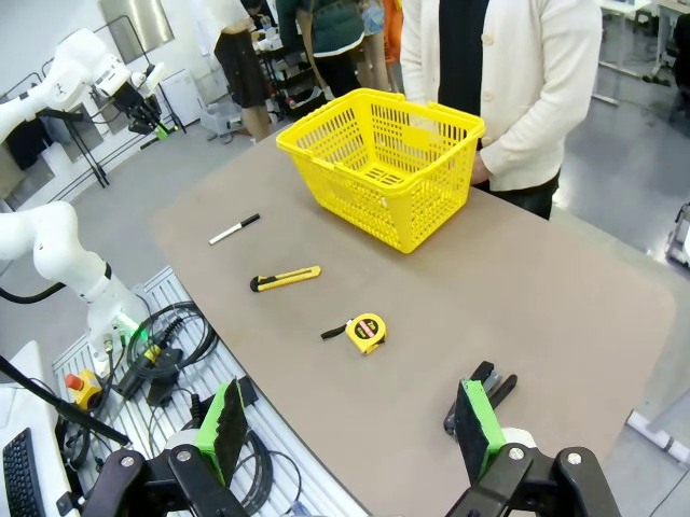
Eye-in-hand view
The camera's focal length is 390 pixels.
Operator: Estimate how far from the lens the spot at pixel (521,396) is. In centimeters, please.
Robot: 49.7 cm.
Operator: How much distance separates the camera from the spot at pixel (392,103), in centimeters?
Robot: 77.9 cm.
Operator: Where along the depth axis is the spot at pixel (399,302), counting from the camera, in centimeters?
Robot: 65.8 cm.
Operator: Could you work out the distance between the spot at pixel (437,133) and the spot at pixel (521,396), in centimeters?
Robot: 51.5 cm.
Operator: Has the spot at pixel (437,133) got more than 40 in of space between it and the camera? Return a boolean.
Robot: False
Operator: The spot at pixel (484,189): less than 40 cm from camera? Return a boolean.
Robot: False
